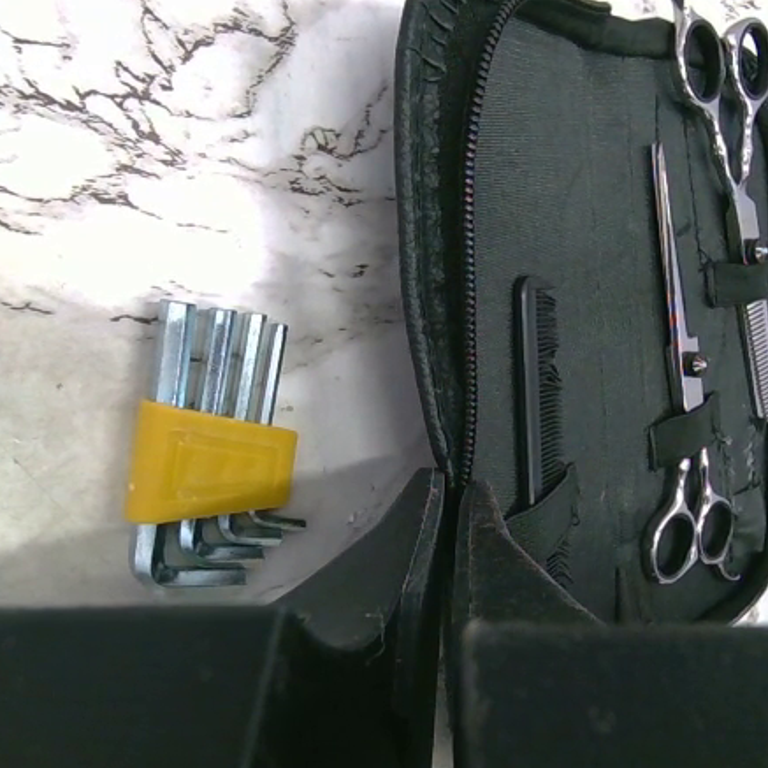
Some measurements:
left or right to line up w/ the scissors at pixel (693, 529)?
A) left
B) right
B
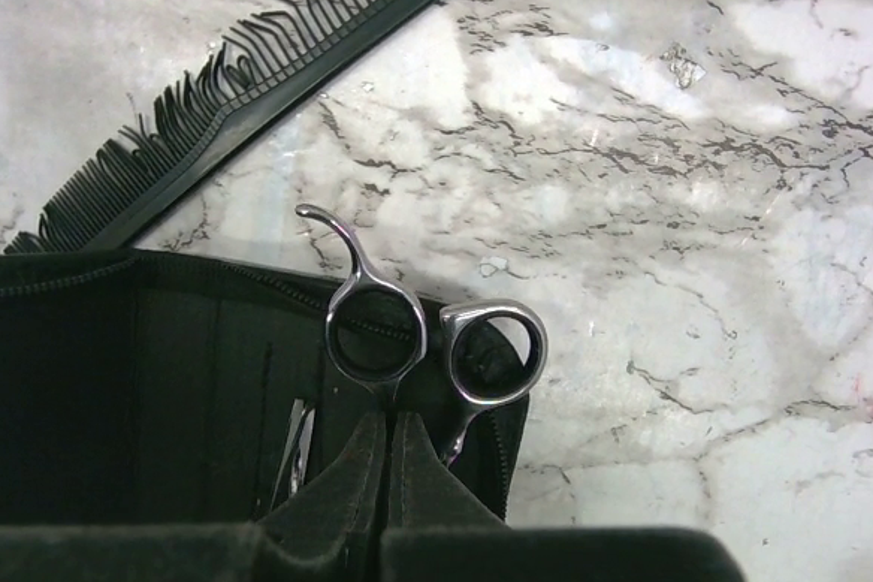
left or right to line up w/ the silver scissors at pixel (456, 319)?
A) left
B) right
B
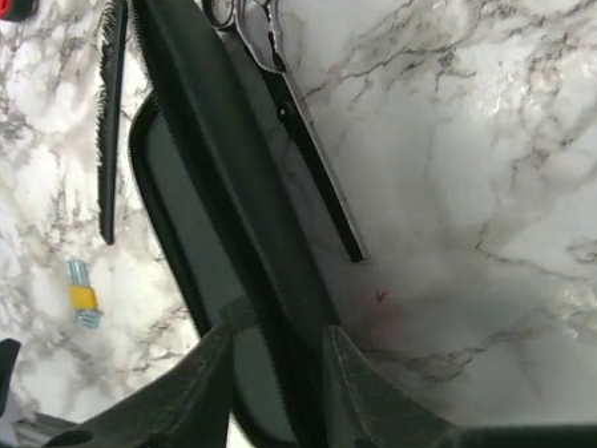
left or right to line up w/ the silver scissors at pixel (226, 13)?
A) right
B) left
B
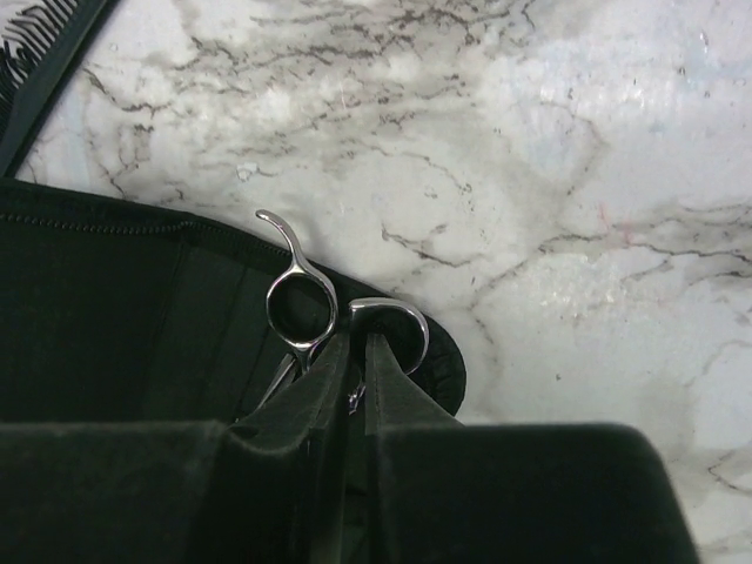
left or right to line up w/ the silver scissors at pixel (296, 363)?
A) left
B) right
A
